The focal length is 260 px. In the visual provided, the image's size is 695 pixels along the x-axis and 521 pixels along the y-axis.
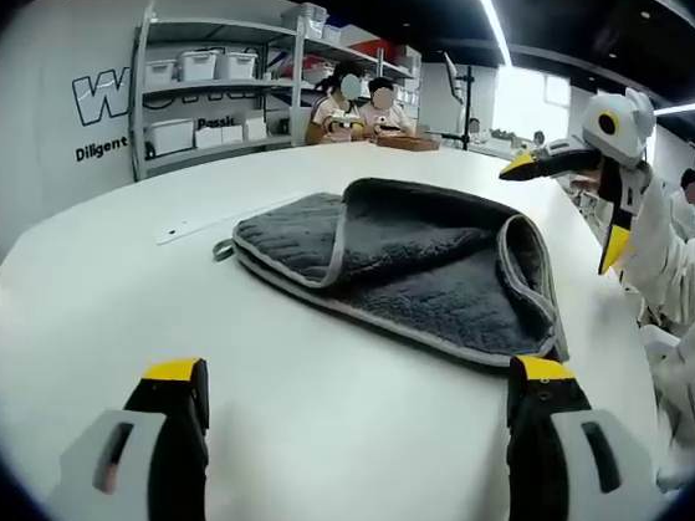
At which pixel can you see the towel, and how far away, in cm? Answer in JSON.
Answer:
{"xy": [414, 265], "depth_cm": 21.0}

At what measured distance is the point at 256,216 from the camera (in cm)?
29.3

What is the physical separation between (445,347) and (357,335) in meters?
0.065

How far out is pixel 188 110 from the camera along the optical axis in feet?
6.216

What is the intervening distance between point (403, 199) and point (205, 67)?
82.64 inches

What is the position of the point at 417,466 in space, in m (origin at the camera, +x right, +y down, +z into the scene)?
(0.034, 0.106, 0.100)

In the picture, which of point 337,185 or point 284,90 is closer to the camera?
point 337,185

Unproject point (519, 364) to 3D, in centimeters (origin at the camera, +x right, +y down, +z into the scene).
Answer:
(7.7, 4.9, 9.4)

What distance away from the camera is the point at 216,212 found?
1.283 ft

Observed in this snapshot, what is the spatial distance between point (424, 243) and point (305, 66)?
3478 mm

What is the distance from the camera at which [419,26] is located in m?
3.087

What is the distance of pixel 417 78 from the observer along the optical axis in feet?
13.162

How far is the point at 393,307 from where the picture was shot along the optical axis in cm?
17.8

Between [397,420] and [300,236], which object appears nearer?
[397,420]

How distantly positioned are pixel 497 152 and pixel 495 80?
3.302 metres

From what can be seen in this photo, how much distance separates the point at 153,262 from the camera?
9.85 inches

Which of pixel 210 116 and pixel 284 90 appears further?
pixel 284 90

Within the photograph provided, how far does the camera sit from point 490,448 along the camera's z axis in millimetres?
102
